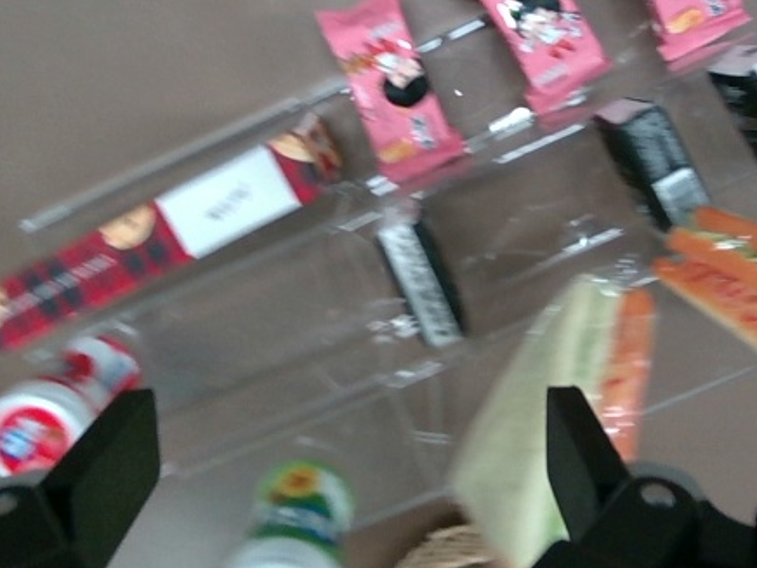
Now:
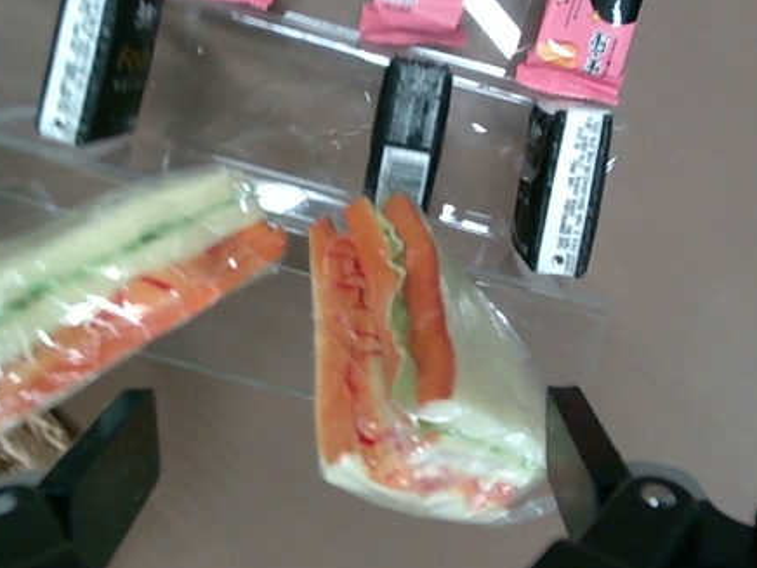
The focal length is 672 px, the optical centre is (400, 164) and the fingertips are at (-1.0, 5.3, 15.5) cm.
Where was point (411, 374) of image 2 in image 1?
out of view
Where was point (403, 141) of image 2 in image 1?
[664, 172]
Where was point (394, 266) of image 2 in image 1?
out of view
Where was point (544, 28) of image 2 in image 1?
[662, 12]
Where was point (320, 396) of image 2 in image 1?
out of view
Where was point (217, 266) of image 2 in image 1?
[631, 343]
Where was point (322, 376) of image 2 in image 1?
out of view
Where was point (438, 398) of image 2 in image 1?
out of view
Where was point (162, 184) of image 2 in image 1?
[562, 319]
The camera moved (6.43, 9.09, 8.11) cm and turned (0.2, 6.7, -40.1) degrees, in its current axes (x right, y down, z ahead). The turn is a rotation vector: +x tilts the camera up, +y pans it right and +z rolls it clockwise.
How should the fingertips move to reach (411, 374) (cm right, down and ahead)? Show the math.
Match in image 1: out of view, so can't triangulate
Depth ≈ 19.4 cm
Right of the camera = (x - centre x) × depth / focal length = (411 - 400) × 19.4 / 672 = 0.3 cm
Down from the camera = (y - centre y) × depth / focal length = (374 - 164) × 19.4 / 672 = 6.1 cm
Offset = (right, down, depth) - fingertips = (0.3, 6.1, 19.4) - (-1.0, 5.3, 15.5) = (1.3, 0.8, 3.9) cm
Between the fingers? no
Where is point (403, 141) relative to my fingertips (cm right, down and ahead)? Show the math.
Match in image 1: (664, 172)
Lens distortion: small
Without the rotation = (664, 172) rotated by (-0.2, -6.7, 40.1) degrees = (518, 311)
Parallax in y = 311 - 141 = 170 px
Pixels from centre = 311 - 164 = 147 px
Depth = (focal length × move down - pixels from centre × move ahead) / parallax = (672 × 9.09 - 147 × 8.11) / 170 = (6108.48 - 1192.17) / 170 = 4916.31 / 170 = 28.9 cm
Right of the camera = (x - centre x) × depth / focal length = (403 - 400) × 28.9 / 672 = 0.1 cm
Down from the camera = (y - centre y) × depth / focal length = (141 - 164) × 28.9 / 672 = -1.0 cm
Offset = (right, down, depth) - fingertips = (0.1, -1.0, 28.9) - (-1.0, 5.3, 15.5) = (1.1, -6.3, 13.4) cm
Between the fingers? no
